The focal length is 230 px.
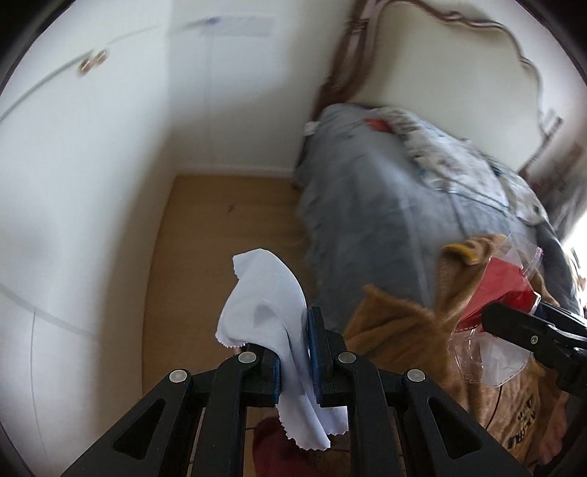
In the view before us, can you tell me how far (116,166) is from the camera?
1.421 feet

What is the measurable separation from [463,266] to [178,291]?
2.889 ft

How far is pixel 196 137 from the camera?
886 millimetres

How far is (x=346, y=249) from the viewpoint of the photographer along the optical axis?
0.506 meters

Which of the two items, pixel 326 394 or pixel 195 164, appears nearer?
pixel 326 394

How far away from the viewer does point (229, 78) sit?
65.7 cm

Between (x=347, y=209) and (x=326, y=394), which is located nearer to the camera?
(x=326, y=394)

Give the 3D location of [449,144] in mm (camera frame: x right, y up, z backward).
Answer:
(544, 382, -583)

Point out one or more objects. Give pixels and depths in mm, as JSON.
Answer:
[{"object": "white cloth wipe", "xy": [264, 305], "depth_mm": 96}, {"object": "grey cover", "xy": [396, 198], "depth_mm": 432}]

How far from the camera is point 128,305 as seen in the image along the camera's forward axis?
560 mm

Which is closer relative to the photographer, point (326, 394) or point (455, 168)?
point (326, 394)

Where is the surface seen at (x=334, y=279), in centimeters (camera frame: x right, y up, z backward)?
(10.0, -6.7, -56.7)

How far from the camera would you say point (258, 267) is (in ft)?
0.366

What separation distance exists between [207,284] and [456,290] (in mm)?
788

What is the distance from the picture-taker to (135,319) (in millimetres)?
594

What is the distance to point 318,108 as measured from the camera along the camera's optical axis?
2.511 feet

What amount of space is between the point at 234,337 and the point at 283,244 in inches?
34.50

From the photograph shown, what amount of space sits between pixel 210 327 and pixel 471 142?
146.6 cm
